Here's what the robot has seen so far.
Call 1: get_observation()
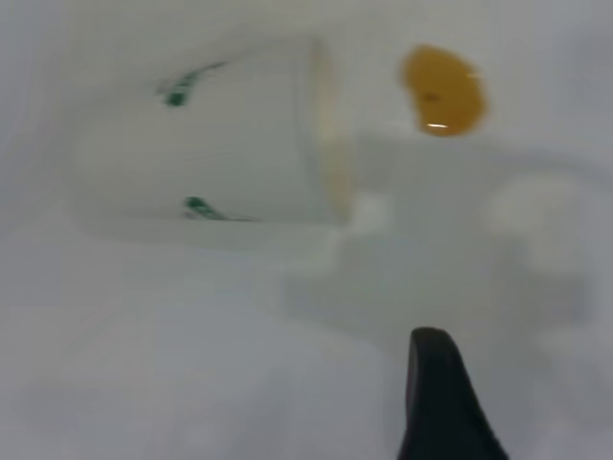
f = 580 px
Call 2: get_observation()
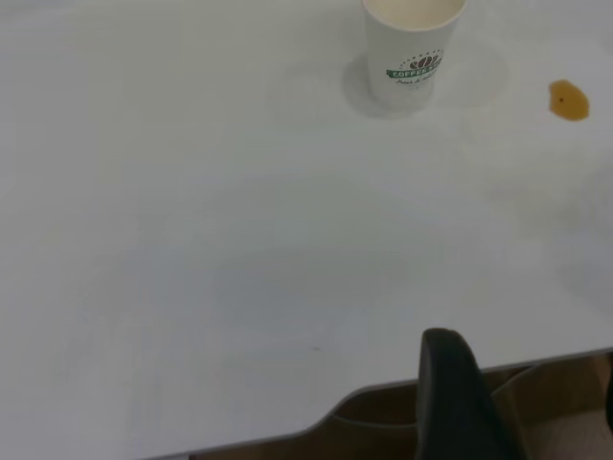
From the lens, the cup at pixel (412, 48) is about 48.7 centimetres away.
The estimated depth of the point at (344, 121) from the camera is 57.7 centimetres.
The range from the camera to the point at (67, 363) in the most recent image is 47.8 centimetres.
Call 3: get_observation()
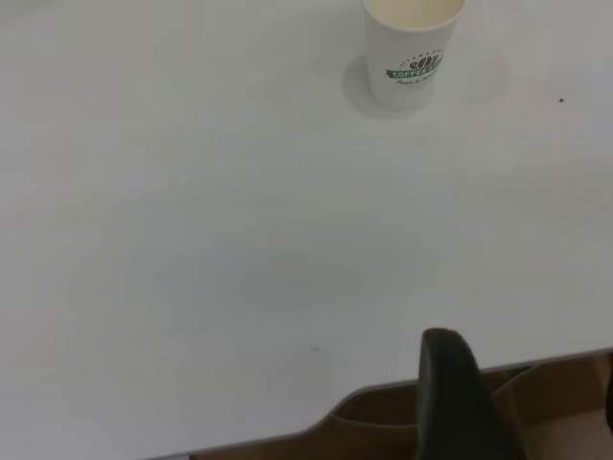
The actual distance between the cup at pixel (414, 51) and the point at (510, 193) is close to 15.6 centimetres.
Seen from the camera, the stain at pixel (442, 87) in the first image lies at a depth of 32.3 centimetres.
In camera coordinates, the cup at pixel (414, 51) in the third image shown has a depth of 49.1 centimetres.
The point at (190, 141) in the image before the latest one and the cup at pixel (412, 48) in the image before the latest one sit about 22.7 centimetres from each other.
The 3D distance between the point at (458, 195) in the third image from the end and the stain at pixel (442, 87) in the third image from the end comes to 6.0 centimetres.
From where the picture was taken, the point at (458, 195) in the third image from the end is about 32.5 centimetres away.
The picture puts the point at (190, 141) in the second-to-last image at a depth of 57.1 centimetres.
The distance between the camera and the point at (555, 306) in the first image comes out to 32.4 centimetres.
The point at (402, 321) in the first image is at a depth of 33.2 centimetres.
